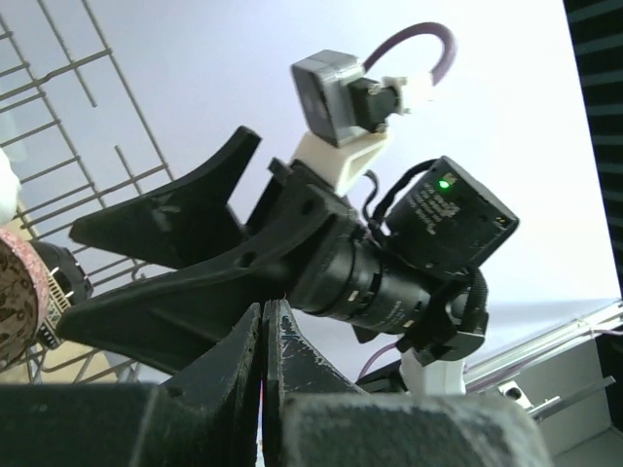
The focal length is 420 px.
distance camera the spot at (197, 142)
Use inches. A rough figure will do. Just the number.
26

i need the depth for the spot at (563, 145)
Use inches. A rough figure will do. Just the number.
30

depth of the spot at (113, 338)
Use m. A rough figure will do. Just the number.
0.17

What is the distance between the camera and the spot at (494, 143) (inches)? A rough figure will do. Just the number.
29

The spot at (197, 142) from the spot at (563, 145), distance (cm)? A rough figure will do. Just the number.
64

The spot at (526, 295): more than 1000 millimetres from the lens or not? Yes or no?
no

